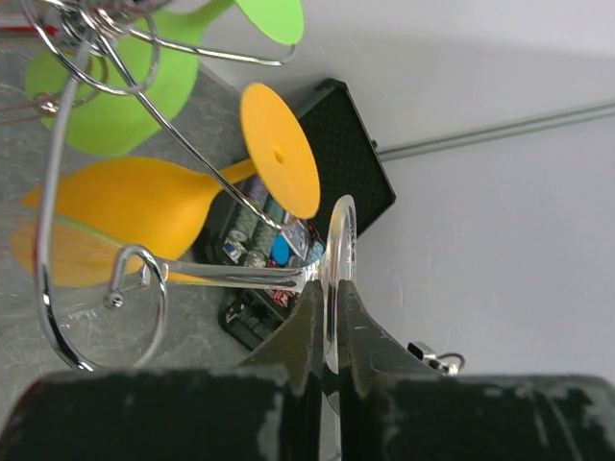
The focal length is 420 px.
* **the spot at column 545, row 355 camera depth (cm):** 80
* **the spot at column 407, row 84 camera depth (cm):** 79
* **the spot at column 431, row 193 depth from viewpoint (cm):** 99
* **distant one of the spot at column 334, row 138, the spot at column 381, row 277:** spot at column 381, row 277
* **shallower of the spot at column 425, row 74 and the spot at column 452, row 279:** spot at column 425, row 74
